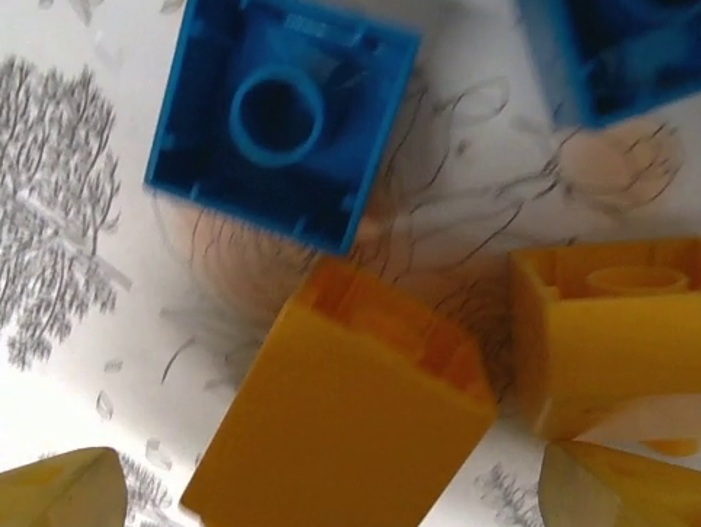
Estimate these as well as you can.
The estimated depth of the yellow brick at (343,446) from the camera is 79 millimetres.
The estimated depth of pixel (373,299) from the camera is 93 millimetres.
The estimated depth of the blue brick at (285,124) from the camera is 84 millimetres.
